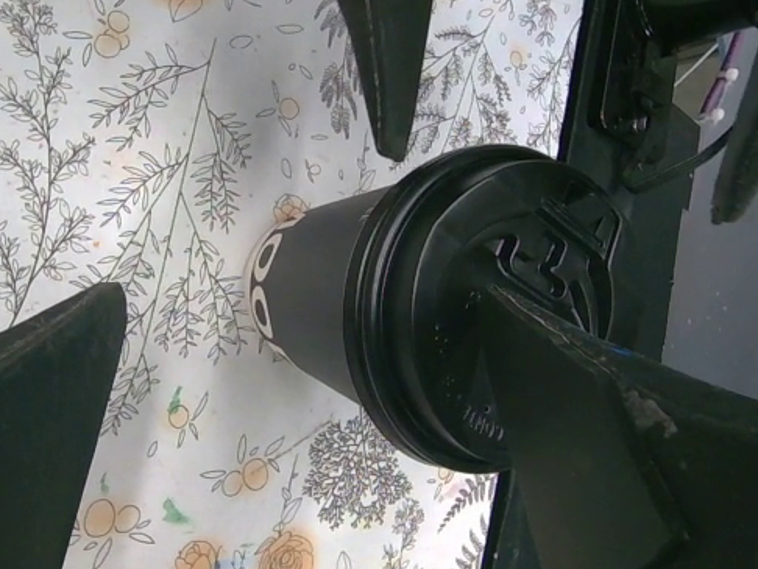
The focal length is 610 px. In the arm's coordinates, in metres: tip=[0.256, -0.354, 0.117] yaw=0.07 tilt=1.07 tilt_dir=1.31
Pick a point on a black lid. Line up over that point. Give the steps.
Black lid: at (492, 214)
Where the gripper would land: (174, 296)
Error right in the picture ≈ 0.038 m
Error up in the picture ≈ 0.020 m
Picture right, in the arm's axes = (cos(yaw), sin(yaw)) = (cos(0.07), sin(0.07)) = (0.998, 0.070)
Picture up, in the arm's axes = (-sin(yaw), cos(yaw)) = (-0.070, 0.998)
Move = error right × picture right + error up × picture up = 0.038 × (0.998, 0.070) + 0.020 × (-0.070, 0.998) = (0.037, 0.023) m
Goal = tip + move = (0.256, -0.354) + (0.037, 0.023) = (0.293, -0.331) m
Distance to move = √(0.037² + 0.023²) = 0.044 m
Already lined up (within 0.02 m)? 0.044 ≥ 0.02, so no
